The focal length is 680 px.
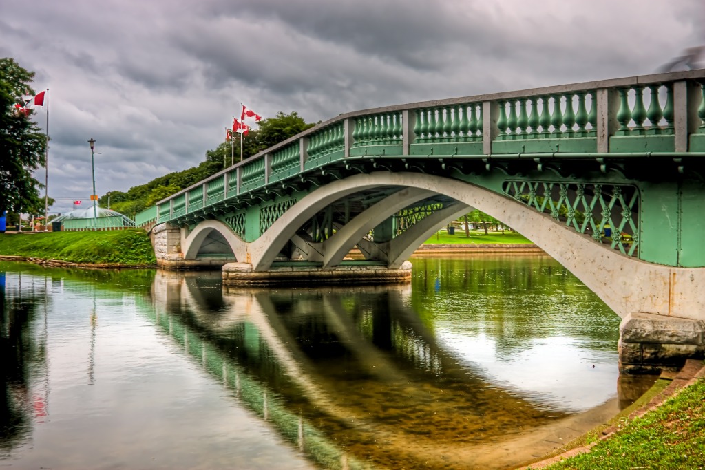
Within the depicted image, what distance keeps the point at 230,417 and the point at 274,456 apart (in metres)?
2.02

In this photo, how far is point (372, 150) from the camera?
64.9 feet

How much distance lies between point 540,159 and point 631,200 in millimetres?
2094

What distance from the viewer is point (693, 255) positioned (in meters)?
11.1

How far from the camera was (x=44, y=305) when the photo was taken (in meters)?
23.8

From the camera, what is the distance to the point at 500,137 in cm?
1483

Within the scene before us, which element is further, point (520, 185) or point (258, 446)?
point (520, 185)

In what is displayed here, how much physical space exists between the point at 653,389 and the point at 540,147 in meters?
5.54

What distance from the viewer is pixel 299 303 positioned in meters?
24.8

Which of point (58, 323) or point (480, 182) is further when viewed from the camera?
point (58, 323)

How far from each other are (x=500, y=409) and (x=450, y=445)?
6.77 feet

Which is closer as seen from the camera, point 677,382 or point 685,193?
point 677,382

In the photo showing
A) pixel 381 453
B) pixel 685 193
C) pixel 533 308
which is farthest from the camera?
pixel 533 308

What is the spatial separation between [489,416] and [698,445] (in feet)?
13.6

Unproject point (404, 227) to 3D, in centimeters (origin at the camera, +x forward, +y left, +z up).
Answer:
(2998, -229, 33)

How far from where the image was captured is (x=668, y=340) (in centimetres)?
1102

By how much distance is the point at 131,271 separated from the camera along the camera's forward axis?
137 ft

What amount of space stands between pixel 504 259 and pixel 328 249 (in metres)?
26.4

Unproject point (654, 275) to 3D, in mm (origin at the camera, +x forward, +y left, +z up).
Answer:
(11570, -5127, -690)

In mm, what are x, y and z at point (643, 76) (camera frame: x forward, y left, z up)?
(11484, -4903, 2669)

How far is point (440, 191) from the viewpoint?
57.6 feet

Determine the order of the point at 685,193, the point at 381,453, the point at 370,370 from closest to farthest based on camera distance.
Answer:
the point at 381,453, the point at 685,193, the point at 370,370

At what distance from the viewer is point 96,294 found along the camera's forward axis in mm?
27594
